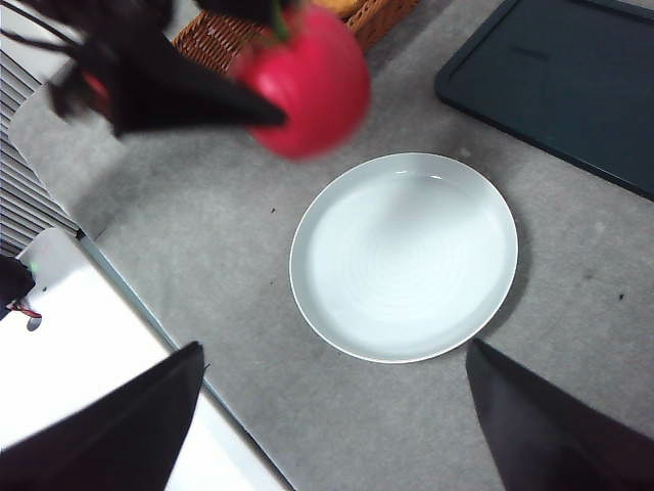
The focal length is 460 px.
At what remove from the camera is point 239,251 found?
44.8cm

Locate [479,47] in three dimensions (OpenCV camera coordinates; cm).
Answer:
(14.1, -19.1, 45.0)

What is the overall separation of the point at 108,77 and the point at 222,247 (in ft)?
0.83

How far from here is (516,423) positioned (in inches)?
3.72

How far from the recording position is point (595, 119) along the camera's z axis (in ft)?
1.24

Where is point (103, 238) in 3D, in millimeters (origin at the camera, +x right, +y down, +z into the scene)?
(-257, -6, 515)

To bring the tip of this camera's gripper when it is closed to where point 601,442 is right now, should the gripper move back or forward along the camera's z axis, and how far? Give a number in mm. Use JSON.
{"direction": "back", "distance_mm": 49}

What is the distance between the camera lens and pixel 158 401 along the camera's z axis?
9.6cm

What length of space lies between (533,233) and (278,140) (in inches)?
8.81

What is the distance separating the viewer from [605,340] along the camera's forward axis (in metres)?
0.31

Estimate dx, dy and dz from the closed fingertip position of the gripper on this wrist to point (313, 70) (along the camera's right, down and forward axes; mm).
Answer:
(-12, -114, 101)

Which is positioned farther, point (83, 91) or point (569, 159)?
point (569, 159)

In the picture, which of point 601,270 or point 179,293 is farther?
point 179,293

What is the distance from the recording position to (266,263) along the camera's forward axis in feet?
1.41

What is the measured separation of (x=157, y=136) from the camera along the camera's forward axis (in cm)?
56.1

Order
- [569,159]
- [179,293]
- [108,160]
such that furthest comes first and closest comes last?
[108,160]
[179,293]
[569,159]

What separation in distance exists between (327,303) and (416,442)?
126 millimetres

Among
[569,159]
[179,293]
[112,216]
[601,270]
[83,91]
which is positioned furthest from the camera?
[112,216]

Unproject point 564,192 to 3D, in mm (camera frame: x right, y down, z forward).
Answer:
(181, -41, 365)

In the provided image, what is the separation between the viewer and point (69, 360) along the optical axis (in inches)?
18.02

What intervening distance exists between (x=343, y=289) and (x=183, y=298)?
6.46 inches

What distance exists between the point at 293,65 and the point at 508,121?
0.814ft

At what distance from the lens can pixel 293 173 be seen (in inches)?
18.38

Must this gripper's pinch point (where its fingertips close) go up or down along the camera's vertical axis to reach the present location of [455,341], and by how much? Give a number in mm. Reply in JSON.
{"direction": "down", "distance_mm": 40}

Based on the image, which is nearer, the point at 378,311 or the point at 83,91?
the point at 83,91

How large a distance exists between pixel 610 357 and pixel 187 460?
0.33 meters

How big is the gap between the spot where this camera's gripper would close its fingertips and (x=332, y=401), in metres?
0.25
